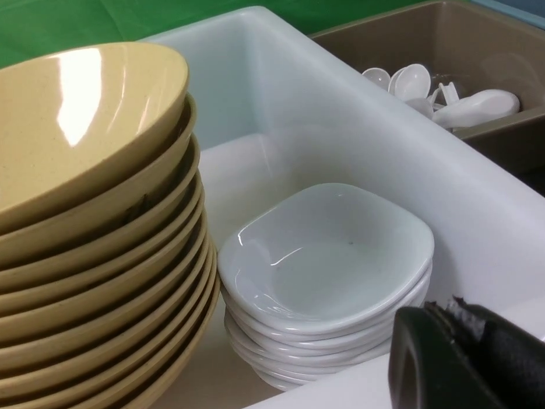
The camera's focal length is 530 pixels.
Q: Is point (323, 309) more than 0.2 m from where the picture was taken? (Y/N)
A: Y
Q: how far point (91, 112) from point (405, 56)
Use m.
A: Straight line: 0.468 m.
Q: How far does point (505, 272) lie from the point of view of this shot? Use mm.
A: Estimated at 276 mm.
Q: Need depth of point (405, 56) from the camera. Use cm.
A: 70.6 cm, roughly.
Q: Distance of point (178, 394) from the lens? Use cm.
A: 38.1 cm or so.
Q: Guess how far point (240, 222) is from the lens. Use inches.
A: The depth is 21.5 in.
